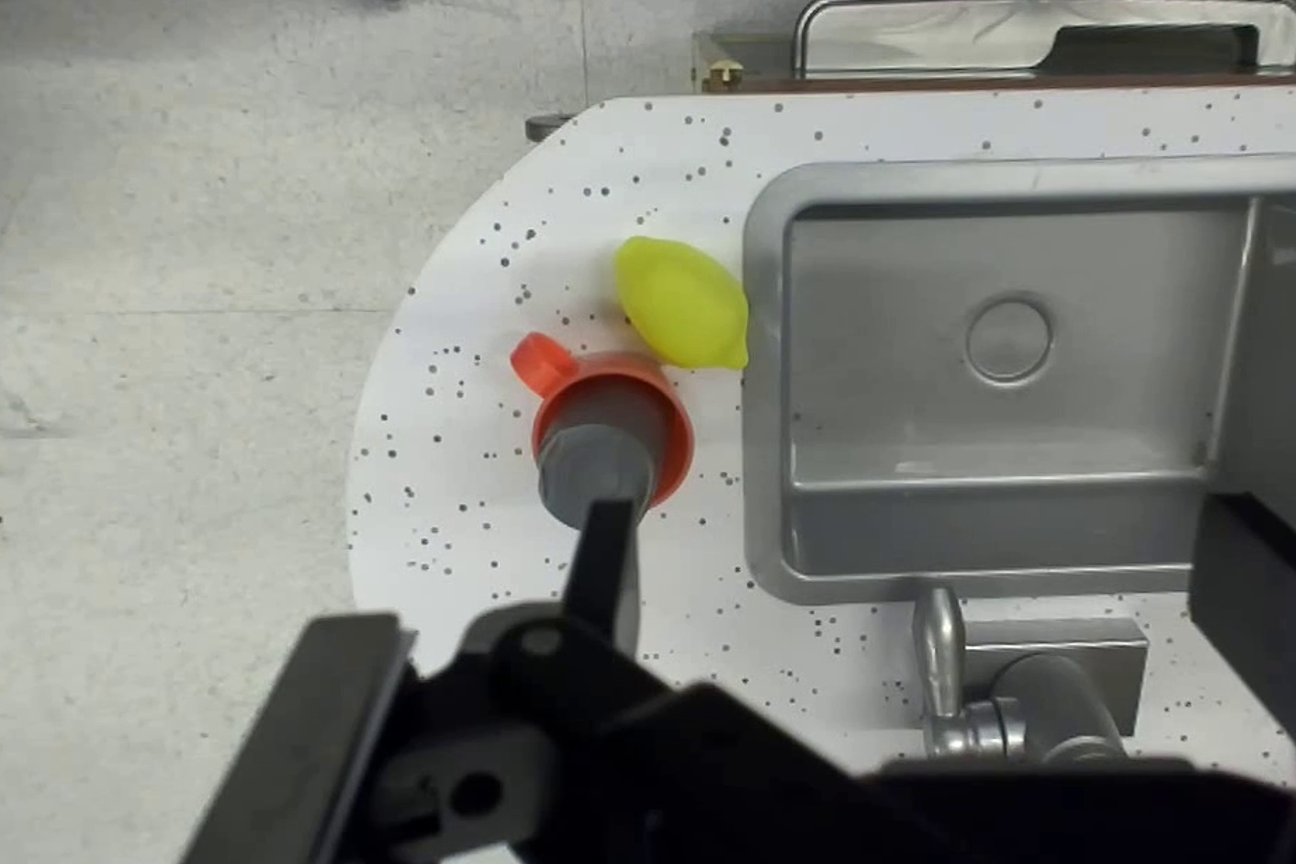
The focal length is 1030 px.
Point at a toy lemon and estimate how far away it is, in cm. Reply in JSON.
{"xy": [681, 294], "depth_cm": 35.8}
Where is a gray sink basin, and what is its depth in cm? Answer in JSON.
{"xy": [1067, 340], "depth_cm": 47.1}
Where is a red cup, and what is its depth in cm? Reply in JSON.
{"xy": [556, 371], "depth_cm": 36.5}
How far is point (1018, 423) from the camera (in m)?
0.48
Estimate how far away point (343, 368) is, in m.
0.96
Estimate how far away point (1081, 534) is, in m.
0.46
